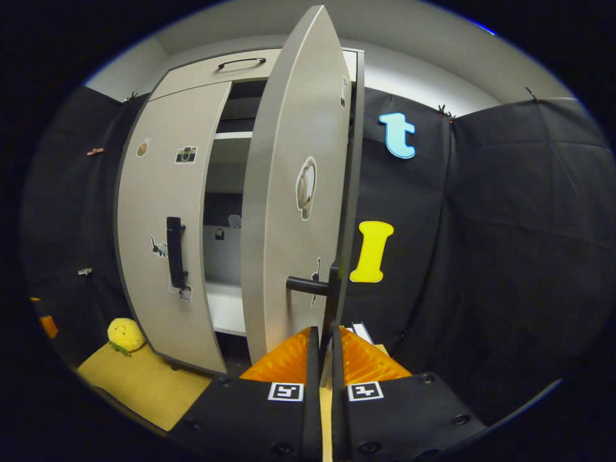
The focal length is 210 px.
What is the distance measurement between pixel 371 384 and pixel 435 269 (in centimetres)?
80.6

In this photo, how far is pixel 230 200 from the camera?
1.982 ft

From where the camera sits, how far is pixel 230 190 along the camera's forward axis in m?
0.600

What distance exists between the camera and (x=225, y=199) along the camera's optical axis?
0.602 metres

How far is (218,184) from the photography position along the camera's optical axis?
594mm

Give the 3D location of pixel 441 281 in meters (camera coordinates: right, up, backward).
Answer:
(0.541, -0.233, -0.691)

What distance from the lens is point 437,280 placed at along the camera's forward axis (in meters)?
0.693

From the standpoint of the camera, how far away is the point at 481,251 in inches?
21.93

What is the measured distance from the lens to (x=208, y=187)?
59.1cm

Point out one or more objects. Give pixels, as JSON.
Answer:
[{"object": "yellow plush toy", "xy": [125, 335]}]

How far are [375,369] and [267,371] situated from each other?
5.3cm

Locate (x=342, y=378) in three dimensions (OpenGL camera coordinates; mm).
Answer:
(14, -75, -69)

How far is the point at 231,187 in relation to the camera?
0.598 meters

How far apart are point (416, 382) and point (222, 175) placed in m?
0.679
